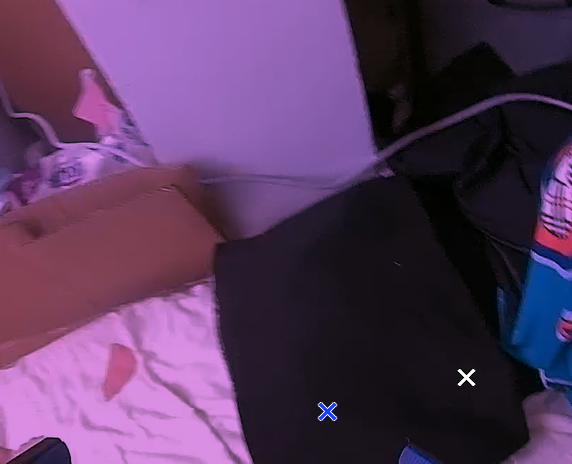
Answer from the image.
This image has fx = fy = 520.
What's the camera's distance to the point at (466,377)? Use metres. 0.47
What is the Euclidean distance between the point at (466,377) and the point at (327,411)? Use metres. 0.14
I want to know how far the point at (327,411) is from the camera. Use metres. 0.46
